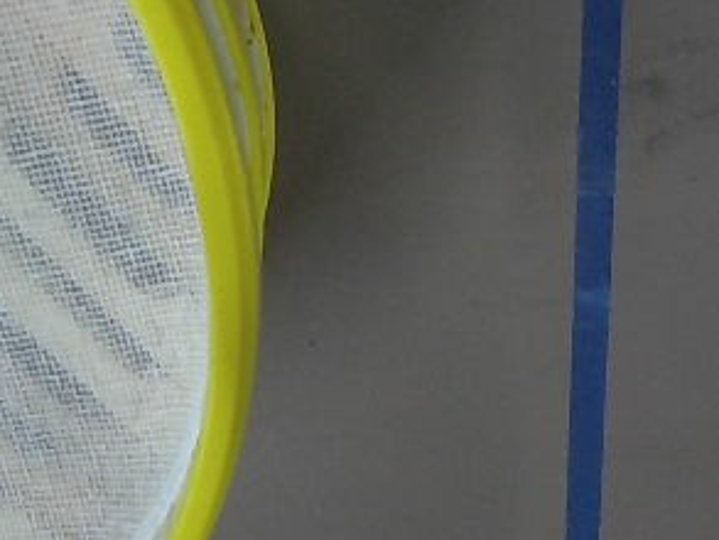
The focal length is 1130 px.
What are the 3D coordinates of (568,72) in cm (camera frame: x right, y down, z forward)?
(5.3, -5.0, 28.6)

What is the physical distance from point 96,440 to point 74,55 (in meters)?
0.074

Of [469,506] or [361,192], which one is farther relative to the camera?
[469,506]

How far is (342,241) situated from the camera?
0.299 m

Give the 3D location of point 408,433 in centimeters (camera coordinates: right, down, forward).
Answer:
(1.4, 4.5, 32.1)

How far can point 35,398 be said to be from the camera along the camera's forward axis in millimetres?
213

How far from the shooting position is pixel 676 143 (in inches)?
11.59

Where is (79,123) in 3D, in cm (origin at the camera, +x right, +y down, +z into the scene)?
(-4.9, -2.5, 19.5)

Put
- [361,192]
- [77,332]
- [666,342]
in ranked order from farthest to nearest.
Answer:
[666,342], [361,192], [77,332]

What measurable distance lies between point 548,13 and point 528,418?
0.113 meters

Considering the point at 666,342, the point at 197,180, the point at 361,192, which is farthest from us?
the point at 666,342

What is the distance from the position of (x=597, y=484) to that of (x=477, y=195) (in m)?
0.095

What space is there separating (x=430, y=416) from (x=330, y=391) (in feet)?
0.095

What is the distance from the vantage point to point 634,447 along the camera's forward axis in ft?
1.071

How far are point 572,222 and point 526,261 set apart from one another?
1.6cm

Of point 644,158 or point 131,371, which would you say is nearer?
point 131,371

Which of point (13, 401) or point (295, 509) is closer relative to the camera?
point (13, 401)

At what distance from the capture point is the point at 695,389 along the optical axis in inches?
12.62

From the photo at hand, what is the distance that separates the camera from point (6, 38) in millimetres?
189

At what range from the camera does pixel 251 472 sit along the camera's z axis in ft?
1.057

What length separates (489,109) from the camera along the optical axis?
28.8 centimetres

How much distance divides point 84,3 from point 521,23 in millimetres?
129

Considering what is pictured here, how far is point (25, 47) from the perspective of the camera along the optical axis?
189 millimetres
